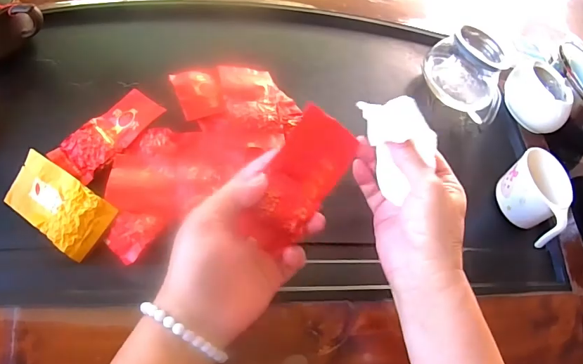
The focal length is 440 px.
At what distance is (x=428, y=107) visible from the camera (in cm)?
53.1

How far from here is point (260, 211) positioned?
304 millimetres

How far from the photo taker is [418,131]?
1.058 ft

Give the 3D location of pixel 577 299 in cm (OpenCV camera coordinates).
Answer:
(34.6, 11.4, 42.3)

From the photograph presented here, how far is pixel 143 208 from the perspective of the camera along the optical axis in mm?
346

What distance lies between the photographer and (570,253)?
454 mm

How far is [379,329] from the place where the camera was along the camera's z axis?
348 mm

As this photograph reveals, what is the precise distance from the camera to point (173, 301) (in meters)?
0.261

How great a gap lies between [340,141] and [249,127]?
0.101m

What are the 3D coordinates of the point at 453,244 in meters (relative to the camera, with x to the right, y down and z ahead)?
(0.116, 0.040, 0.295)

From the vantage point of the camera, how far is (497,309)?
1.273 feet

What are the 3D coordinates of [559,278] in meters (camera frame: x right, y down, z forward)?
(0.324, 0.093, 0.439)

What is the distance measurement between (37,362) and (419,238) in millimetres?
305

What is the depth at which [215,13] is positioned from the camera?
106.3cm
